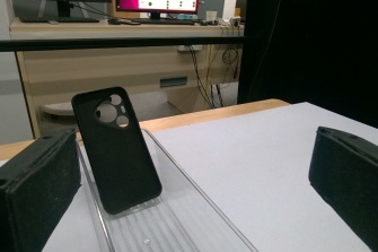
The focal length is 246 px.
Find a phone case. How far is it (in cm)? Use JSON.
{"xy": [116, 150], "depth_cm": 32.7}
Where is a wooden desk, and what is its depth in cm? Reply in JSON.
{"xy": [120, 66], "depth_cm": 147.7}
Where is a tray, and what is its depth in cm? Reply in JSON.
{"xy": [182, 226], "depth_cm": 28.8}
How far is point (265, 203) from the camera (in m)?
0.330
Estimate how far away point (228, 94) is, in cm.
218.1
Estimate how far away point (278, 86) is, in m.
1.543
